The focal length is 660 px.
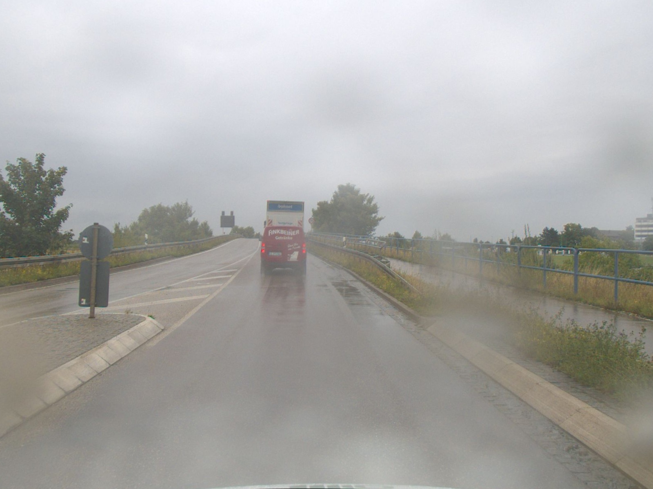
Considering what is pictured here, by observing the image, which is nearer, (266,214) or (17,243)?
(17,243)

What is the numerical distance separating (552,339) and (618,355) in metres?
1.36

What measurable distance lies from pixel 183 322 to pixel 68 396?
5888mm

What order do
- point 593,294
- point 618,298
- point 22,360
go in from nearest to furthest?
point 22,360 → point 618,298 → point 593,294

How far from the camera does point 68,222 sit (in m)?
30.5

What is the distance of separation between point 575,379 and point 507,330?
9.03 feet

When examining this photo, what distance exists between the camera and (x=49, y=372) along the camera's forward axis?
6749mm

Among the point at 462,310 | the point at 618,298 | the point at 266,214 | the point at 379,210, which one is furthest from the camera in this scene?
the point at 379,210

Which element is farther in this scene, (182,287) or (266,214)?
(266,214)

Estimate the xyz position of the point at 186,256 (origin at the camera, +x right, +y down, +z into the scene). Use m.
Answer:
(-9.18, 0.74, 43.05)

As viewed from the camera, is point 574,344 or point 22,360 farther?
point 22,360

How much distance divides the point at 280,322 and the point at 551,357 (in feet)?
59.3

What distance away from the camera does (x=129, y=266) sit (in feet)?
99.1

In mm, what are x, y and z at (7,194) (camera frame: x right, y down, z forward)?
(-14501, -2164, 29570)

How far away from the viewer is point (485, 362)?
8.37 meters

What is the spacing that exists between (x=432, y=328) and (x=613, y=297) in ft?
16.4

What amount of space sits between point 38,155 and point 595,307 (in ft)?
85.5

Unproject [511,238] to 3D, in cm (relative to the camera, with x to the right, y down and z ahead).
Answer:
(541, -18, 1941)

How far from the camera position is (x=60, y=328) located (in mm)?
9966

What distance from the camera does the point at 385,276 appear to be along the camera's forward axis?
23.2m

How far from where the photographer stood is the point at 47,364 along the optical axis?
7.22m

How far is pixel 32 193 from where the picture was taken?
97.7 ft

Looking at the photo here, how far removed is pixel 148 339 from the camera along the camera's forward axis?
9889mm
